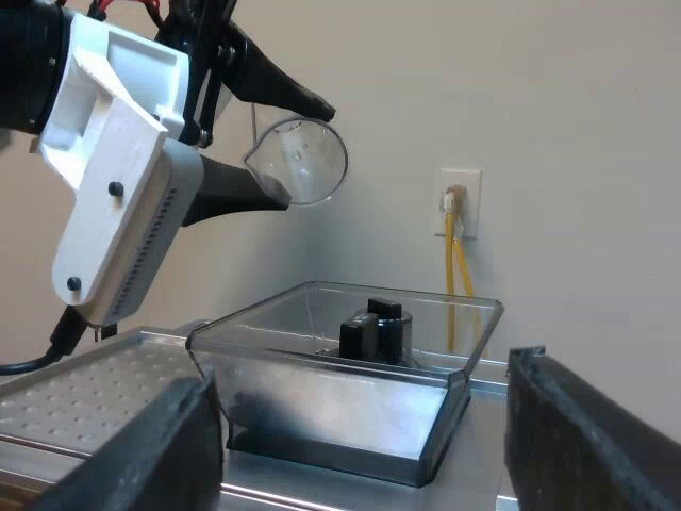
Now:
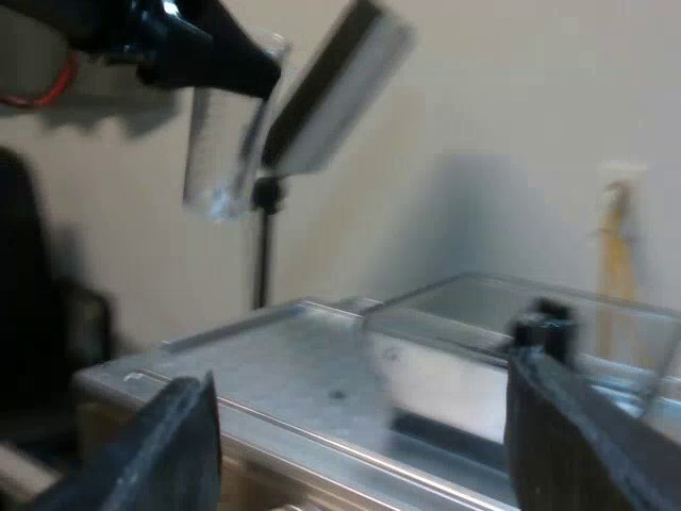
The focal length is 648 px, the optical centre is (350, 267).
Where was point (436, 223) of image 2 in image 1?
[288, 238]
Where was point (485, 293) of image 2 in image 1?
[321, 301]
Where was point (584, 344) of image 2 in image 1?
[415, 339]
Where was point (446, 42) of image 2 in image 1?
[279, 60]
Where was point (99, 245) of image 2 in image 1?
out of view
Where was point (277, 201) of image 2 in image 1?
hidden
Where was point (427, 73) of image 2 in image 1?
hidden
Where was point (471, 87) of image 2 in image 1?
hidden
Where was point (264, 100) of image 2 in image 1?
moved
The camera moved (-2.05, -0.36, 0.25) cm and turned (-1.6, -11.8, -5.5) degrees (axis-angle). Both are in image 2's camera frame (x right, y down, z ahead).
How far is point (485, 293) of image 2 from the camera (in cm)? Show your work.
Same point in image 1: (321, 301)
Lens distortion: small
With the camera's turn undone = (321, 301) rotated by (1.6, 11.8, 5.5) degrees = (453, 287)
Parallax in x = 453 - 485 = -32 px
Pixels from centre = 453 - 350 = 103 px
Depth = (focal length * move right - pixels from centre * move ahead) / parallax = (648 * (-2.05) - 103 * 0.25) / (-32) = (-1328.4 - 25.75) / (-32) = -1354.15 / (-32) = 42.3 cm
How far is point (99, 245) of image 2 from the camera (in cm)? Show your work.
Same point in image 1: out of view, so can't triangulate
Estimated depth ~ 179.6 cm
